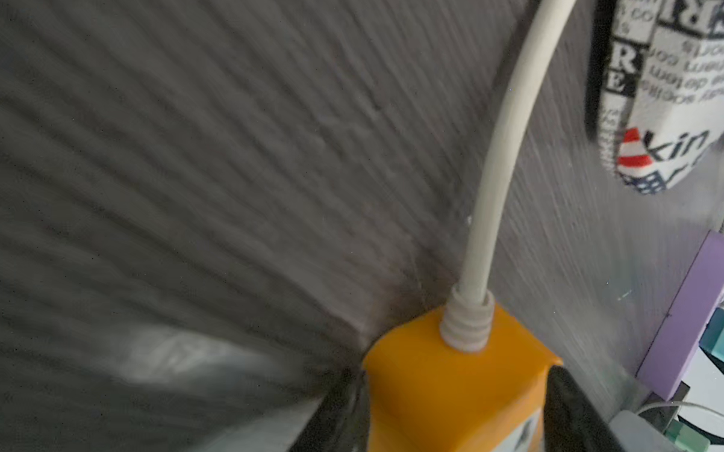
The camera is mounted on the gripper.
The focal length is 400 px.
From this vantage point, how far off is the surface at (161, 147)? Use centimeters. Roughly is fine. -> ~6 cm.
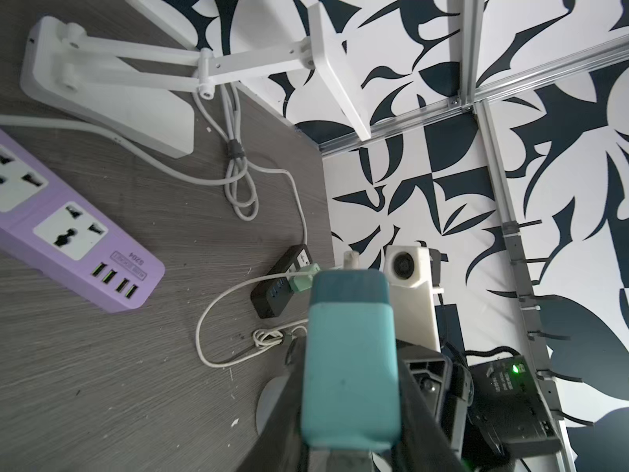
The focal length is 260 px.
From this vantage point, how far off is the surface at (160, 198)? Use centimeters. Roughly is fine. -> ~33 cm.
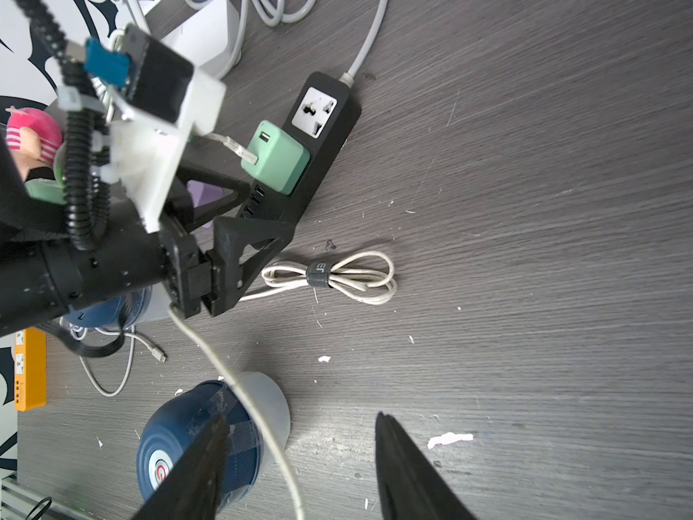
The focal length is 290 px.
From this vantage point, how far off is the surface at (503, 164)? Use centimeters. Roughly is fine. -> ~23 cm.
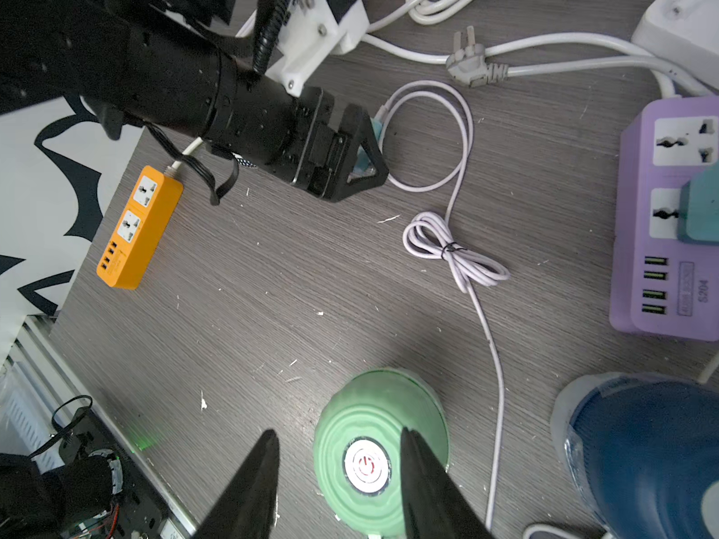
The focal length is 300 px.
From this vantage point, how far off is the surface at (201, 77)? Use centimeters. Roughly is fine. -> ~17 cm.
